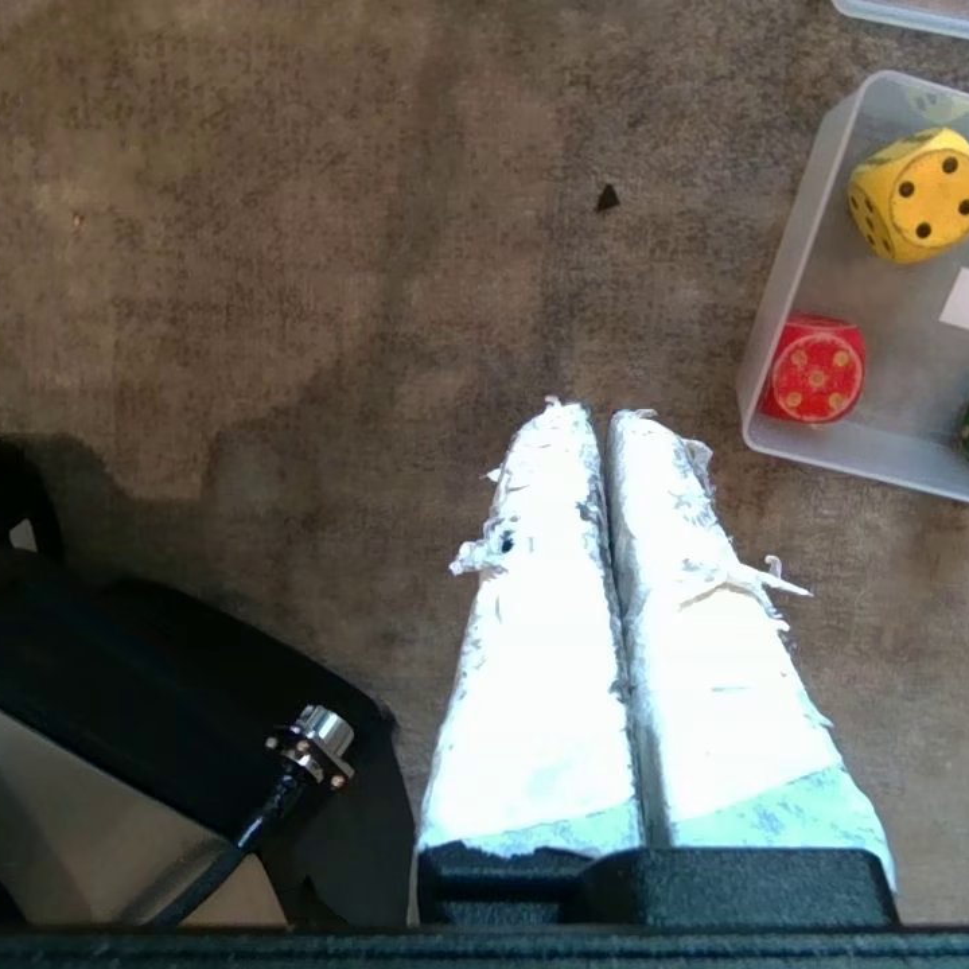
Query: The yellow die at (919, 195) — depth?
Result: 405mm
Query: What's the grasp width for the red die at (816, 370)?
Result: 48mm
Query: Report the depth value at the red die at (816, 370).
Result: 436mm
